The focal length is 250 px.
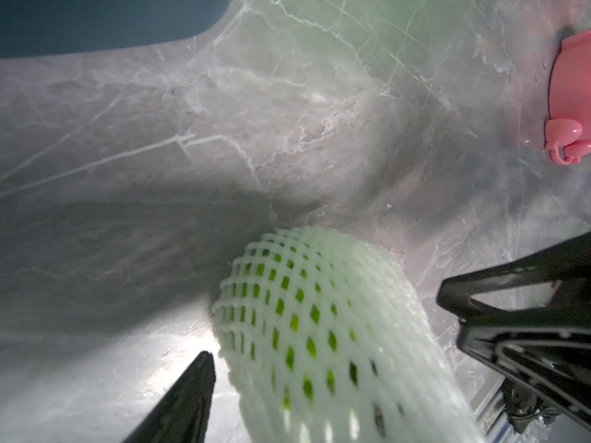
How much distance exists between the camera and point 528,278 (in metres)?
0.11

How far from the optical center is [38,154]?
98 mm

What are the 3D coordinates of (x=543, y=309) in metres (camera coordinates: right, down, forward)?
(0.093, 0.031, 0.095)

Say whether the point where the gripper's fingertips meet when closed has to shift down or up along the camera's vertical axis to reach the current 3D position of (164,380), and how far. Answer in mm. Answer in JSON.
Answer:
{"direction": "down", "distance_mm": 26}

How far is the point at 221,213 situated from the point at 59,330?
3.30 inches

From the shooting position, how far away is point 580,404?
9.3 cm

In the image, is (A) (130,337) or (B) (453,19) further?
(B) (453,19)

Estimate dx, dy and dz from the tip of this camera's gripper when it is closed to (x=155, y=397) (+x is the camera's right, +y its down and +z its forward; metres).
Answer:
(-0.069, 0.033, 0.029)

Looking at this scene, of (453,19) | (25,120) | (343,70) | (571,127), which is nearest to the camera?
(25,120)

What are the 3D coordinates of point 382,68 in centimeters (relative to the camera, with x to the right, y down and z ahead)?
(6.2, -10.2, 17.9)

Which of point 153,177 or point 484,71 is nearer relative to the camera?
point 153,177

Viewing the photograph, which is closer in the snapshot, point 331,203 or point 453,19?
point 331,203

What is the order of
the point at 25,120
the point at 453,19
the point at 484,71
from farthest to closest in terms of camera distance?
1. the point at 484,71
2. the point at 453,19
3. the point at 25,120

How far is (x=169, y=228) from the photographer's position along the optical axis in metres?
0.12

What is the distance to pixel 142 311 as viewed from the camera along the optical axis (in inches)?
4.69

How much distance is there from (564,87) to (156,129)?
1.411 feet

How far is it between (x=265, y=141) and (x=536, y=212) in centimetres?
35.3

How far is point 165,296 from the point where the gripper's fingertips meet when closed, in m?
0.07

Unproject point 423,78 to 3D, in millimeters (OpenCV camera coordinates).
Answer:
(102, -106, 200)

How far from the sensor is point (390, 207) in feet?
0.63

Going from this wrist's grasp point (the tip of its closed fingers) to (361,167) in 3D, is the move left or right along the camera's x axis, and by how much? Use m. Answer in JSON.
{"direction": "right", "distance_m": 0.048}

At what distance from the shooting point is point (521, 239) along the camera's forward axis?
11.54 inches

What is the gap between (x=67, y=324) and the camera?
0.348 ft

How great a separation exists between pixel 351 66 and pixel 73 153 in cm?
16.1

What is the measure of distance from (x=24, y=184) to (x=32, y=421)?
0.09 meters

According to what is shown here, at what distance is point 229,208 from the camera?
13.5 cm
